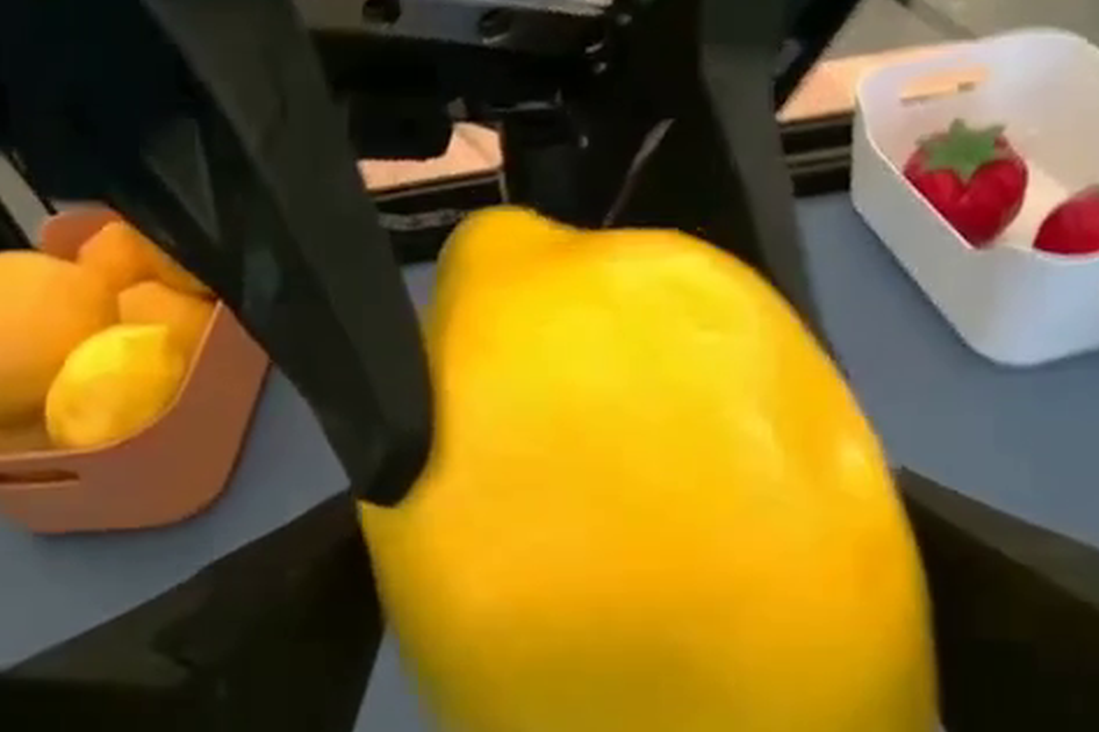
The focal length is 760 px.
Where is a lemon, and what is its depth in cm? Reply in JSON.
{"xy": [121, 375], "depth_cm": 33.2}
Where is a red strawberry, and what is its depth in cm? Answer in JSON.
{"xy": [963, 168], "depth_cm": 40.8}
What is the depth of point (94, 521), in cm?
37.4
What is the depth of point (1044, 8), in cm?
253.0
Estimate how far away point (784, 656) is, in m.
0.073
